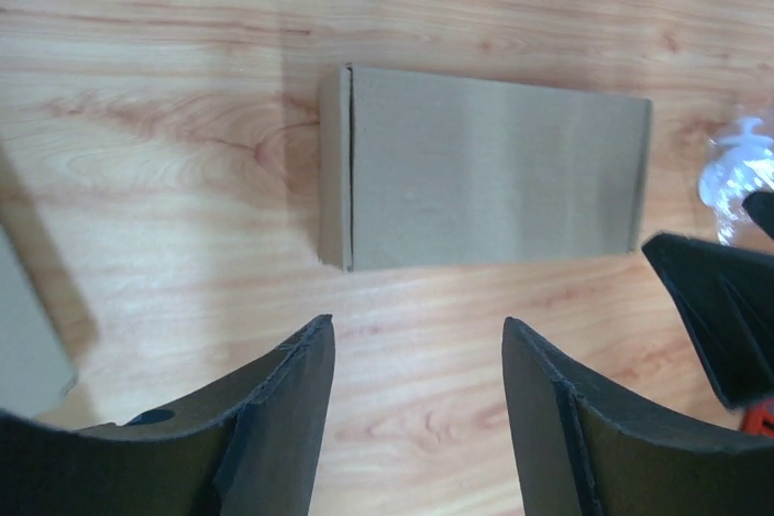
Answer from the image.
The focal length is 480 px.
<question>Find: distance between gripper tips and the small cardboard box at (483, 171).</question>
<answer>11.3 cm</answer>
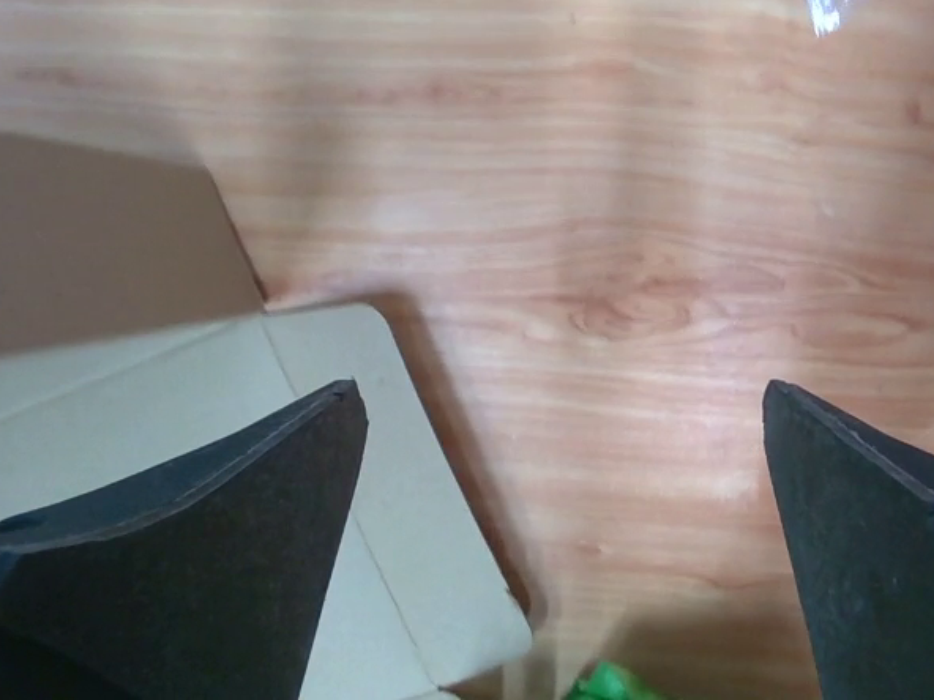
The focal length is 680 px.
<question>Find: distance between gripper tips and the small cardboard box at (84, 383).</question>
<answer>23.6 cm</answer>
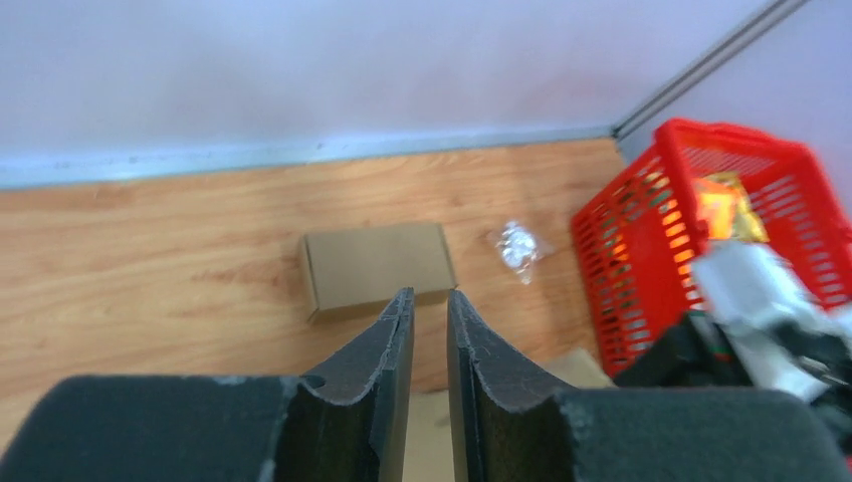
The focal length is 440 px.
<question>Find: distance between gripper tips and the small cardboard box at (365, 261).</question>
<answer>37.7 cm</answer>
